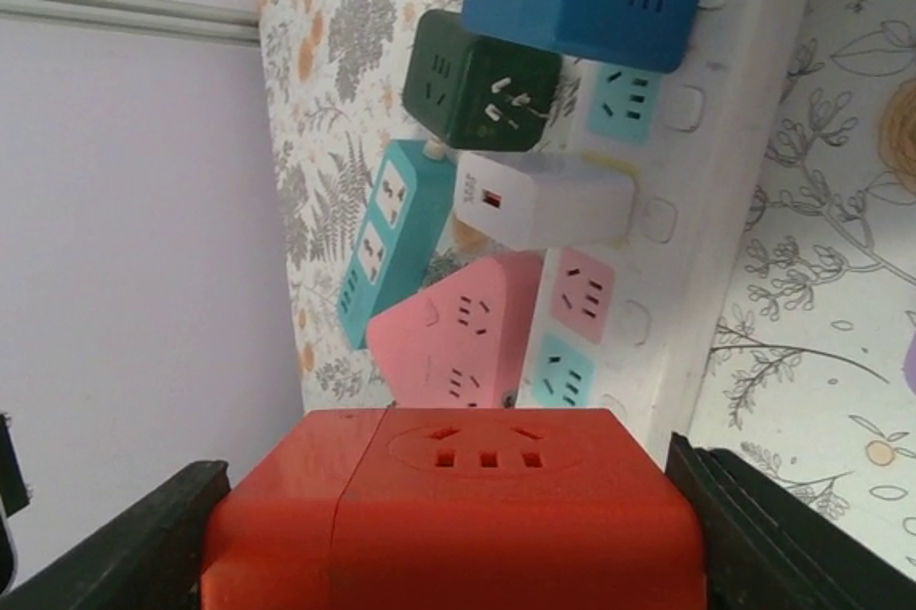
[request] Turning the camera which way, left or right, would fail to move the white power strip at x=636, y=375 toward the centre of the frame?
A. right
B. left
[reply] B
[request] If a curtain were drawn across the photo starting from the right edge, would the white power strip be hidden before the centre is?
A. no
B. yes
[reply] B
